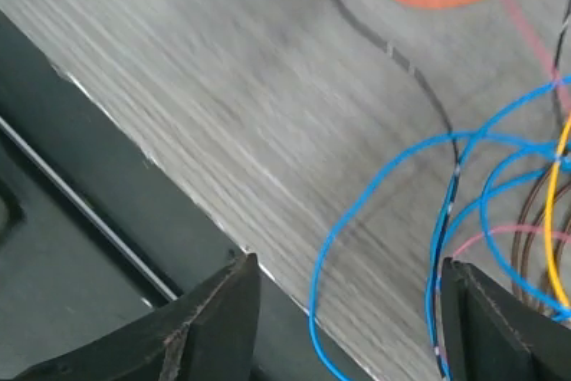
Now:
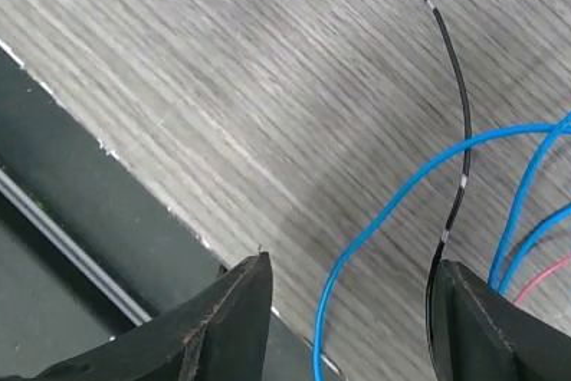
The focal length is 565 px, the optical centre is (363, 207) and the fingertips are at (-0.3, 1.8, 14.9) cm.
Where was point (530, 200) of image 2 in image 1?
[457, 190]
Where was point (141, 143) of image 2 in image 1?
[175, 151]
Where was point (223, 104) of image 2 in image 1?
[237, 123]
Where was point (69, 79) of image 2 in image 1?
[124, 107]
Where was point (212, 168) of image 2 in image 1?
[227, 170]
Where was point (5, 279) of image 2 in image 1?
[63, 254]
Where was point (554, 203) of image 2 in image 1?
[474, 193]
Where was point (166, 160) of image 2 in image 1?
[193, 164]
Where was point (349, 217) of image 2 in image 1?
[327, 205]
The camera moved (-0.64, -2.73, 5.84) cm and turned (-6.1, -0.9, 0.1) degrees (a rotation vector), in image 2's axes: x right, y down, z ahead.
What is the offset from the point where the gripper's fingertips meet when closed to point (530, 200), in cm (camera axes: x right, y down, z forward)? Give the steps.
Same point in image 1: (457, 190)
Lens distortion: small
With the camera's turn undone = (457, 190) rotated by (6.1, 0.9, -0.1) degrees = (467, 129)
Shift in y = 129 - 200 = -71 px
Pixels from centre = 129 - 207 = -78 px
Depth = (focal length * move down - pixels from centre * move ahead) / shift = (565 * (-2.73) - (-78) * 5.84) / (-71) = (-1542.45 - (-455.52)) / (-71) = -1086.93 / (-71) = 15.3 cm
Right of the camera = (x - centre x) * depth / focal length = (530 - 363) * 15.3 / 565 = 4.5 cm
Down from the camera = (y - centre y) * depth / focal length = (200 - 207) * 15.3 / 565 = -0.2 cm
Offset = (right, down, depth) - fingertips = (4.5, -0.2, 15.3) - (-0.3, 1.8, 14.9) = (4.8, -2.0, 0.4) cm
Would the fingertips close on that exact spot? no
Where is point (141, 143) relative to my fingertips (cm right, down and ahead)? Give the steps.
Same point in image 1: (175, 151)
Lens distortion: small
With the camera's turn undone = (175, 151) rotated by (6.1, 0.9, -0.1) degrees = (182, 90)
Shift in y = 90 - 143 = -53 px
Pixels from centre = 90 - 207 = -117 px
Depth = (focal length * move down - pixels from centre * move ahead) / shift = (565 * (-2.73) - (-117) * 5.84) / (-53) = (-1542.45 - (-683.28)) / (-53) = -859.17 / (-53) = 16.2 cm
Right of the camera = (x - centre x) * depth / focal length = (141 - 363) * 16.2 / 565 = -6.4 cm
Down from the camera = (y - centre y) * depth / focal length = (143 - 207) * 16.2 / 565 = -1.8 cm
Offset = (right, down, depth) - fingertips = (-6.4, -1.8, 16.2) - (-0.3, 1.8, 14.9) = (-6.1, -3.6, 1.3) cm
Would the fingertips close on that exact spot? no
